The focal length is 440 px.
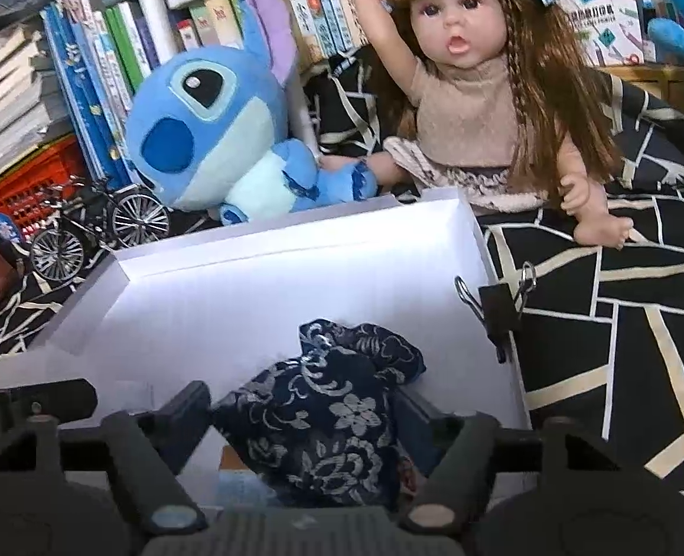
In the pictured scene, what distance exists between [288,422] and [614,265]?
8.68 inches

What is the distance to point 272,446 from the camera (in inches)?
5.93

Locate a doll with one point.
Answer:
(476,85)

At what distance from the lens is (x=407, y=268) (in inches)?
11.11

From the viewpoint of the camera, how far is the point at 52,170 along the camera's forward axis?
408mm

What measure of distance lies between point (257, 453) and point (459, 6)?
28.1cm

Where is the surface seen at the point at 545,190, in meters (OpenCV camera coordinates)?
(0.148, -0.063, 0.291)

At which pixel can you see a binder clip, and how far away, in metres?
(497,307), 0.192 metres

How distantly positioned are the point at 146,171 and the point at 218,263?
9.5 cm

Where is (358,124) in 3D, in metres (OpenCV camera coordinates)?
(0.017, -0.144, 0.396)

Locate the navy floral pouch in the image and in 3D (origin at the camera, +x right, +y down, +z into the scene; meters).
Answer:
(334, 410), at (-0.002, 0.049, 0.159)

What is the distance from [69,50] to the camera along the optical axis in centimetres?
35.5

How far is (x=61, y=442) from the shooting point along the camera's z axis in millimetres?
79

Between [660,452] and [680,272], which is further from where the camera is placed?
[680,272]

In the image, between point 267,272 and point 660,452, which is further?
point 267,272

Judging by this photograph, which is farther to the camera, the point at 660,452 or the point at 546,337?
the point at 546,337

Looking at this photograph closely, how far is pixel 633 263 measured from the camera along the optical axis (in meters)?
0.239

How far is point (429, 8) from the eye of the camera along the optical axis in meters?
0.255

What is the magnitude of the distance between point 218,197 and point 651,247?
326 millimetres

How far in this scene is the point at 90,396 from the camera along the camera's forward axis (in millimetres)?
173
